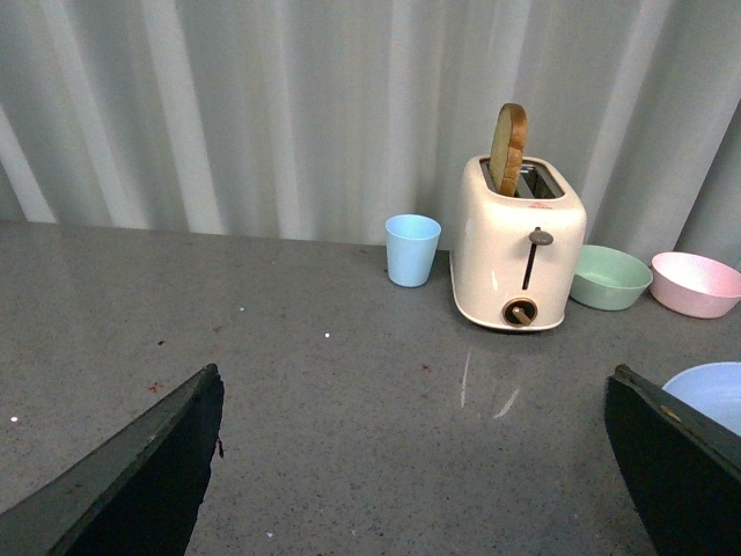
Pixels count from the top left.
Quick one: lateral offset from the jaws to the light blue plate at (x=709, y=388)?
A) left: 0.294 m
B) right: 0.294 m
B
How far away along the pointing direction is the light blue plate from the gripper fingertips?
A) 0.229 m
B) 0.377 m
A
